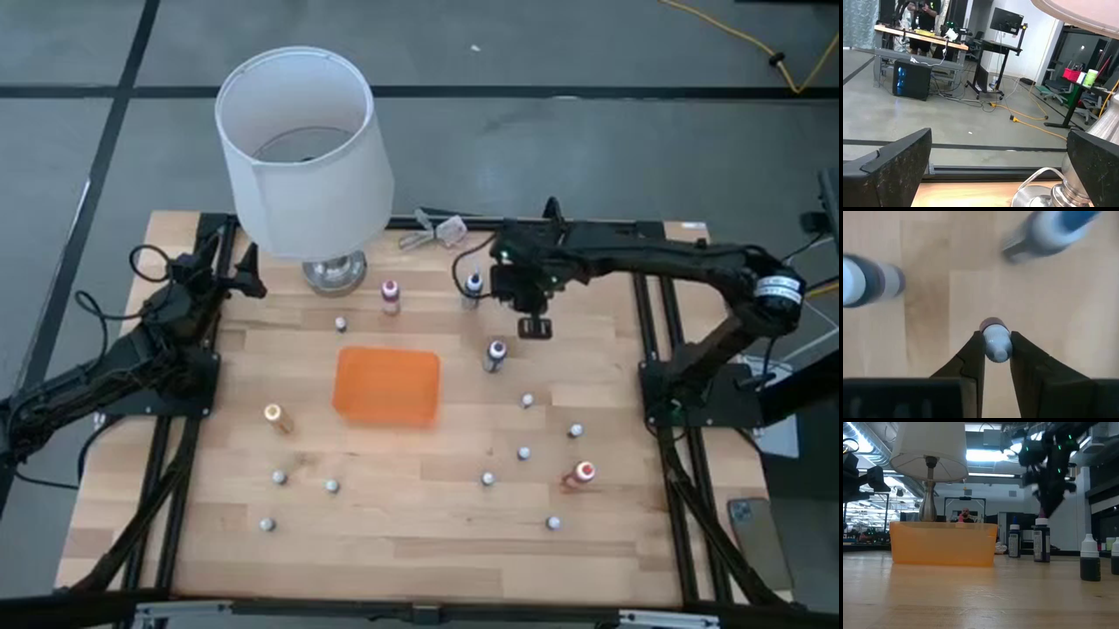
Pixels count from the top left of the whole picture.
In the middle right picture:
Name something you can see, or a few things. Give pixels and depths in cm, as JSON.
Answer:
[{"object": "purple-topped bottle", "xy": [847, 279], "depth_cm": 9.8}]

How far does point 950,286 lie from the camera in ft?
0.66

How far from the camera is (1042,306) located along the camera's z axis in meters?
0.22

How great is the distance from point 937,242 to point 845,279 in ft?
0.37

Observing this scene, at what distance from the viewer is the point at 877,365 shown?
0.666ft

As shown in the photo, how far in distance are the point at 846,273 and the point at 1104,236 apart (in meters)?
0.26

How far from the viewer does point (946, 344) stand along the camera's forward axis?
0.21 meters

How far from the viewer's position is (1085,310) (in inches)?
9.00

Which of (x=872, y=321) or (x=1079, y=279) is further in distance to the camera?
(x=1079, y=279)

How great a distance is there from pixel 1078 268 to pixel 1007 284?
0.286 ft

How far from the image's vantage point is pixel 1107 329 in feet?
0.78

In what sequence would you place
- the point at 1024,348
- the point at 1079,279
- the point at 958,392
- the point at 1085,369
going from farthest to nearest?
the point at 1085,369
the point at 1079,279
the point at 1024,348
the point at 958,392

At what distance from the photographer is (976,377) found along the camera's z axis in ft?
0.21

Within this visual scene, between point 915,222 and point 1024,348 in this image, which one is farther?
point 915,222

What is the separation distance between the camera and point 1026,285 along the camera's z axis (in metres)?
0.21

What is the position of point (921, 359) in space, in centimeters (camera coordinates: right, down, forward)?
(-6.6, 5.1, 20.9)

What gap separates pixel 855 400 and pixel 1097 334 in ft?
0.87

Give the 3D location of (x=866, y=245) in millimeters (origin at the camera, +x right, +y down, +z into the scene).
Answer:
(-113, -68, 182)
